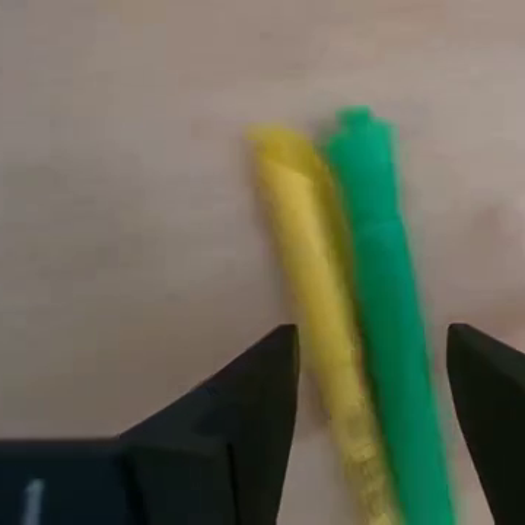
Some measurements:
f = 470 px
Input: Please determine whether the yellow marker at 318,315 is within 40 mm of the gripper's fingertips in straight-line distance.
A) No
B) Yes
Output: B
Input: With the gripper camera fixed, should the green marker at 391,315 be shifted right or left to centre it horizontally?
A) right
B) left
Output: B
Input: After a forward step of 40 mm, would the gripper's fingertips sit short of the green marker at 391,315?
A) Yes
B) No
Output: B
